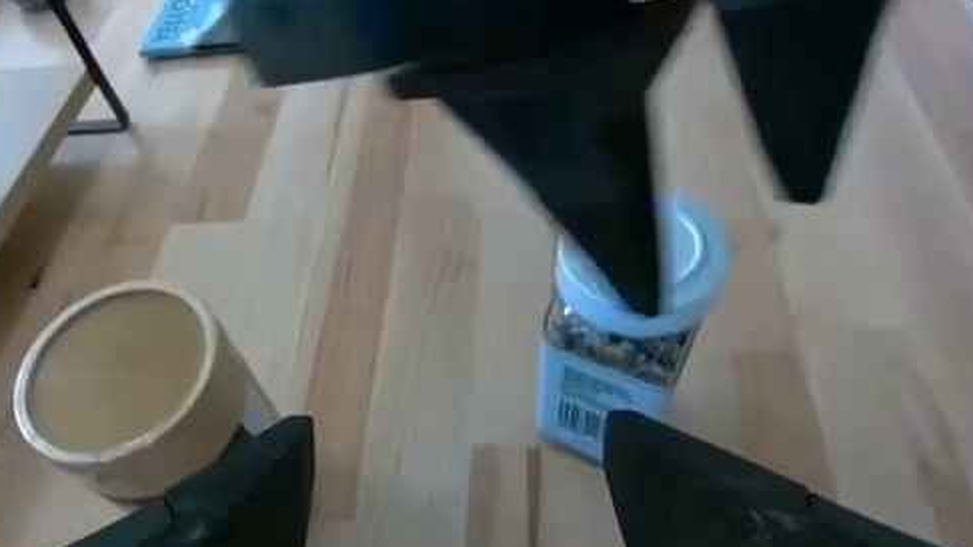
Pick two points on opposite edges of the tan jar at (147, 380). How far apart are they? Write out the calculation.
Real size ~ 5.6 cm
Edge pixels: (34, 448), (223, 335)
Size in pixels = sqrt((223 - 34)**2 + (448 - 335)**2) = 220 px
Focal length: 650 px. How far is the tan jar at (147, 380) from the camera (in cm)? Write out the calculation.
Depth = focal length * real size / size in pixels = 650 * 5.6 / 220 = 16.5 cm
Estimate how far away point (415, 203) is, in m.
0.35
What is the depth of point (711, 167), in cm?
33.5
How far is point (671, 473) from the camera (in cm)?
8.3
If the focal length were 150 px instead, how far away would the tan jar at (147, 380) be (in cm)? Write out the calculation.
Depth = focal length * real size / size in pixels = 150 * 5.6 / 220 = 3.8 cm
